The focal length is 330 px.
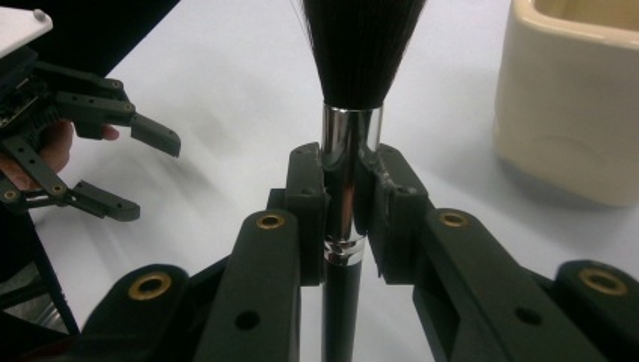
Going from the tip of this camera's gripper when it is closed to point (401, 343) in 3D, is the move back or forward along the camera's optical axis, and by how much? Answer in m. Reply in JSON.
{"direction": "forward", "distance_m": 0.066}

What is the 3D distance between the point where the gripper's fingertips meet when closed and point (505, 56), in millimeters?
93

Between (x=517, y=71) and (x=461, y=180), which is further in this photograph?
(x=461, y=180)

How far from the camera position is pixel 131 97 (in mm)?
400

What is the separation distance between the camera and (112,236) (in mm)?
305

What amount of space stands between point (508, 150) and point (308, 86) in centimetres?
17.4

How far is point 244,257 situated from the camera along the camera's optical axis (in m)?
0.064

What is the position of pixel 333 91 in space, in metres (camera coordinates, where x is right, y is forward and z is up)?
(0.004, 0.084, 0.023)

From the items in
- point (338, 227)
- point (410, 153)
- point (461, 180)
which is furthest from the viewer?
point (410, 153)

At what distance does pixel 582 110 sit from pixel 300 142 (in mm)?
185

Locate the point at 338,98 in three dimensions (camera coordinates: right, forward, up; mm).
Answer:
(5, 84, 21)

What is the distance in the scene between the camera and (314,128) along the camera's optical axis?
0.269 metres

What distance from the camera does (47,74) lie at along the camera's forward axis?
0.231 m

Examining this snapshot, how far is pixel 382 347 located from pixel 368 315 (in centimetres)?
1.8

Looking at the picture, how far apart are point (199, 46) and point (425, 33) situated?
10.48 inches

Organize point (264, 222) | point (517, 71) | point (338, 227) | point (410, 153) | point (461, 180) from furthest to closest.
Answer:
point (410, 153)
point (461, 180)
point (517, 71)
point (338, 227)
point (264, 222)

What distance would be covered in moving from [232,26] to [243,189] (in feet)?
0.739

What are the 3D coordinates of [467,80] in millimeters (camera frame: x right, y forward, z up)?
(108, 236, 73)

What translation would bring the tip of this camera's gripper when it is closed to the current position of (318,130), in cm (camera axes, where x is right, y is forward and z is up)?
(-0.9, 15.4, 5.0)

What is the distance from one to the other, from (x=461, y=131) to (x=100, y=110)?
261 millimetres

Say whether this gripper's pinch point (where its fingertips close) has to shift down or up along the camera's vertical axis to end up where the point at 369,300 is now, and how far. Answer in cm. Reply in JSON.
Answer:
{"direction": "down", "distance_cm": 6.3}

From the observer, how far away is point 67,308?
324 mm

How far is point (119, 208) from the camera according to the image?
0.214m

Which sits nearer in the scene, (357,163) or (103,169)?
(357,163)

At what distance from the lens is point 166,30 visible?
442 millimetres

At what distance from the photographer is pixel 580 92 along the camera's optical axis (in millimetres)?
120

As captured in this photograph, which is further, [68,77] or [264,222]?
[68,77]
